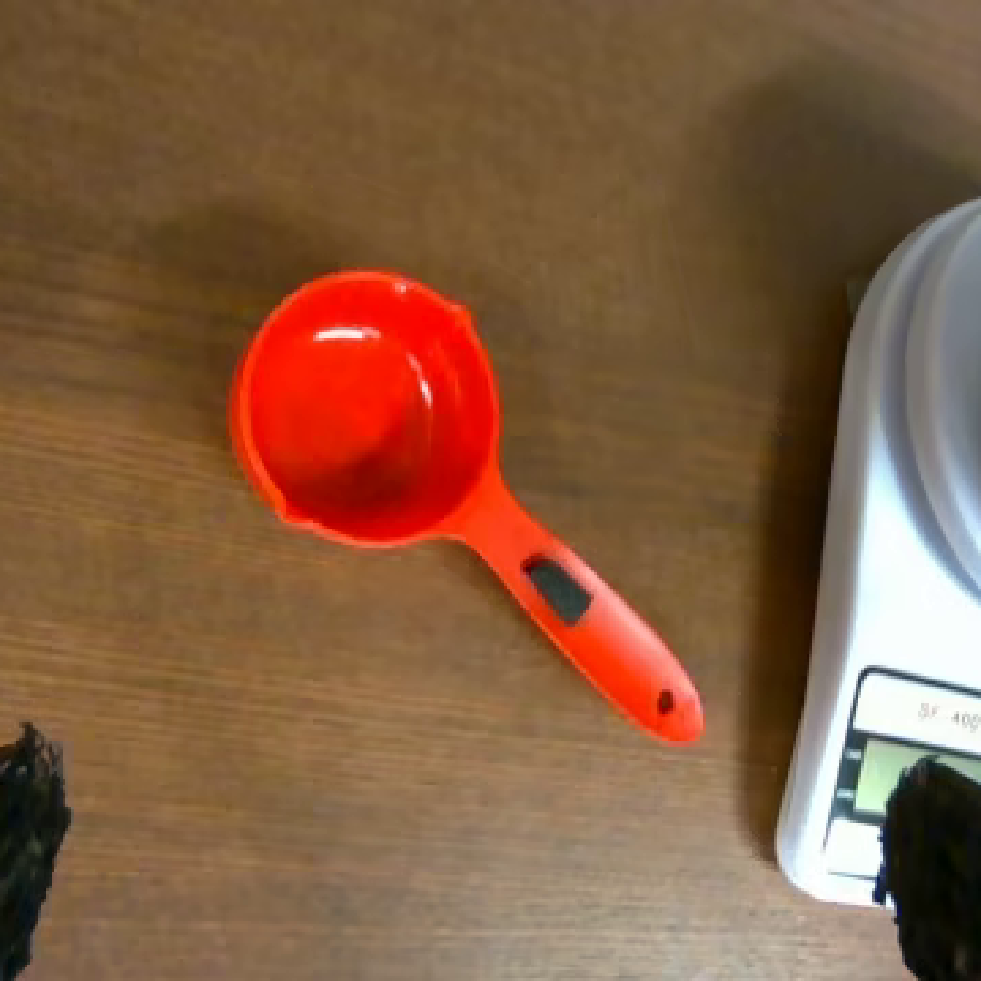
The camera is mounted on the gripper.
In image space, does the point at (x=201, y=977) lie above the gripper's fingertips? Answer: no
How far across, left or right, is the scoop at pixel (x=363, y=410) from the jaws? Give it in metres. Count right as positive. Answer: -0.030
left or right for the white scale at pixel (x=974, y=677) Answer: right
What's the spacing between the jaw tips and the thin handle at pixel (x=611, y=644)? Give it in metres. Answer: 0.126
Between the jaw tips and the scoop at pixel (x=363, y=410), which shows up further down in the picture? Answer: the jaw tips
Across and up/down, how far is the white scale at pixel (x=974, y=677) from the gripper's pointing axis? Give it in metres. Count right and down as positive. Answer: [0.138, 0.084]
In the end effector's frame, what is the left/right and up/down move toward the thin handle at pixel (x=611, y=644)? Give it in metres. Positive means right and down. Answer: [0.031, 0.057]
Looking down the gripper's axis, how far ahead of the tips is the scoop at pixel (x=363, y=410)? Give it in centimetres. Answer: 13.1
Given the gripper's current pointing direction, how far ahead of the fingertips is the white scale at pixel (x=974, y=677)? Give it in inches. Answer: 5.1
